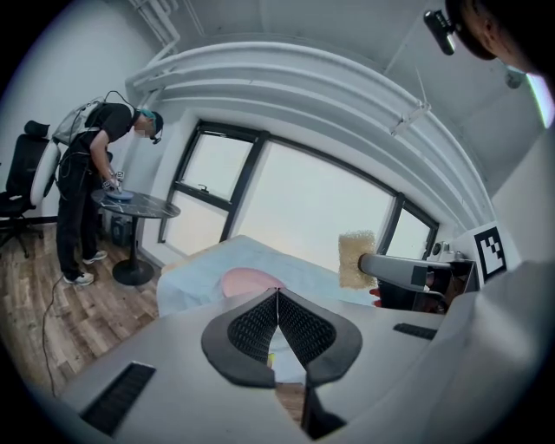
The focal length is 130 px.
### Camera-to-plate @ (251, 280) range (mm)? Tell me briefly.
It's about 471mm away.

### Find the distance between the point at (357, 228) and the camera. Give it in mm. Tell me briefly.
Looks like 1300mm.

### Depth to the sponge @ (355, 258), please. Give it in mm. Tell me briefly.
That's 147mm.

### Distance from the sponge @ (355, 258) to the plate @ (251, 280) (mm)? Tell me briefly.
About 419mm apart.

